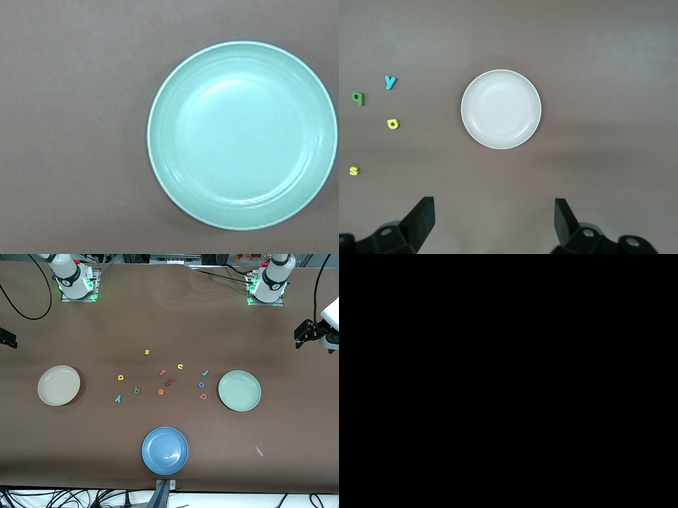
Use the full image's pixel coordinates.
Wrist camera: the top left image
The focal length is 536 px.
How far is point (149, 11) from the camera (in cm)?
57.7
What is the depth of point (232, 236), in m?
0.587
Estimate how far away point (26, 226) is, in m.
0.594
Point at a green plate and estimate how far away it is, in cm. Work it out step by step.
Pixel: (244, 136)
Opposite edges: (146, 136), (338, 136)
Span in the image = 338 - 146 = 192 px
True span: about 19.9 cm
Depth = focal length * true span / span in the image = 536 * 19.9 / 192 = 55.6 cm
